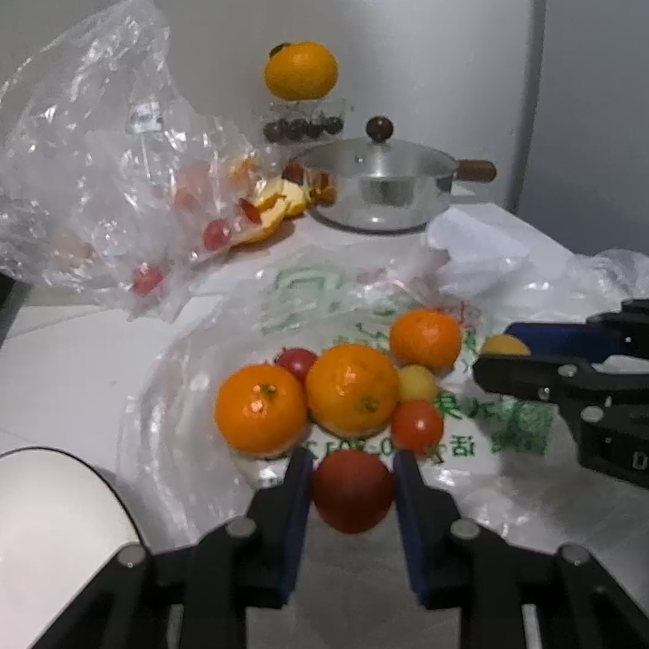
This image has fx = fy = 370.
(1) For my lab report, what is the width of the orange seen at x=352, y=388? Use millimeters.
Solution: Roughly 43 mm.
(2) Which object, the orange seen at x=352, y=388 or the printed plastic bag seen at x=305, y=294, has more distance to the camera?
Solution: The printed plastic bag, it's more distant.
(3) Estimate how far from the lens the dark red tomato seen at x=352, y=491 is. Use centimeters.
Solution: The depth is 10.6 cm.
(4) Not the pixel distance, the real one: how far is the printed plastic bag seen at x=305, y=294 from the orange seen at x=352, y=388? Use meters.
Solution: It's about 0.068 m.
